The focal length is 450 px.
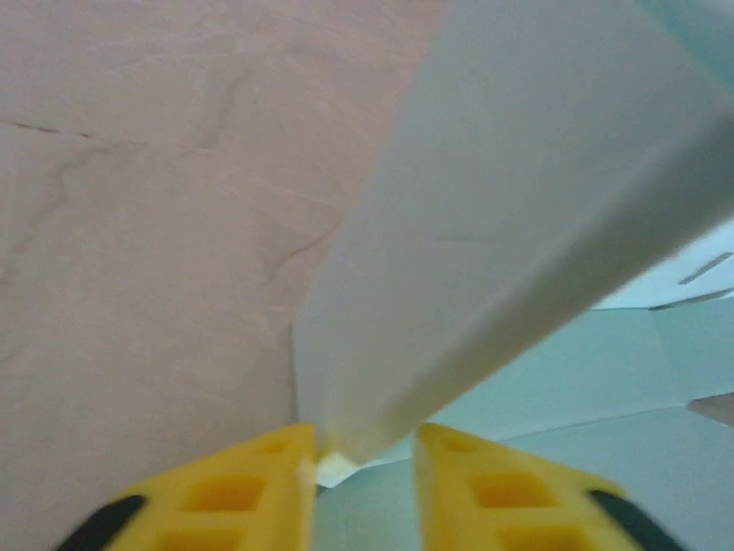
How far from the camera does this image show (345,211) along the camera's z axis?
0.481 feet

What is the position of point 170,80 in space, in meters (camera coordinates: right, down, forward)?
(-0.061, -0.063, 0.143)

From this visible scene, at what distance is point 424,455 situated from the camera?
7.7 centimetres

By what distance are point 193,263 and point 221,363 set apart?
2.8cm

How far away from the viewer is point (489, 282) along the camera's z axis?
0.209 ft

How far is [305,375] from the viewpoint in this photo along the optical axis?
0.371 ft

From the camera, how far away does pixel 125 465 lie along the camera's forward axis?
94mm

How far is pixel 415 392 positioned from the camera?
7.7 centimetres

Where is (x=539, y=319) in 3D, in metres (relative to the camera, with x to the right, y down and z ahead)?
(0.024, 0.006, 0.060)

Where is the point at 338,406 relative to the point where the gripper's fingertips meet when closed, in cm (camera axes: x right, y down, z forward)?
(-0.5, -0.7, 0.4)

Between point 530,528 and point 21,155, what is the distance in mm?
139

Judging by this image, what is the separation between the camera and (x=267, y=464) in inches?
2.86

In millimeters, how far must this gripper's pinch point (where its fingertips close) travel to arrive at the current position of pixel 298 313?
43

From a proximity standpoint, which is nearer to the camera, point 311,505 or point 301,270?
point 311,505

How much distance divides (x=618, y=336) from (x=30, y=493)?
188 mm

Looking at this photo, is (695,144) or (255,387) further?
(255,387)

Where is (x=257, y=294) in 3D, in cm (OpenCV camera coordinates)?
(-2.8, 0.5, 12.3)

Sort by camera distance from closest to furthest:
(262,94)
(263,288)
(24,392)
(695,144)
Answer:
(695,144)
(24,392)
(263,288)
(262,94)

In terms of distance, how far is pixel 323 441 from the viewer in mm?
101

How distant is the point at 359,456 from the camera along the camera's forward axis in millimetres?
95

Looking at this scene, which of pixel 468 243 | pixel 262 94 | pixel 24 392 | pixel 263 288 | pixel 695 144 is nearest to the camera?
pixel 695 144

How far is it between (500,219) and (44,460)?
3.88 inches

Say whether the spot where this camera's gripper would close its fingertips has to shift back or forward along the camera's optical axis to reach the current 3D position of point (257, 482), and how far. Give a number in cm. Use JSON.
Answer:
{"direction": "back", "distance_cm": 2.3}

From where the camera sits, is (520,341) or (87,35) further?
(87,35)

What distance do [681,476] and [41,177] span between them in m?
0.224

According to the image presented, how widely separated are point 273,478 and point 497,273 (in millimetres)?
45

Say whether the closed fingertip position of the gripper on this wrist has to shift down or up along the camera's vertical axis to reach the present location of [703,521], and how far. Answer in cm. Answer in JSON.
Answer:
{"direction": "down", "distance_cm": 4.9}
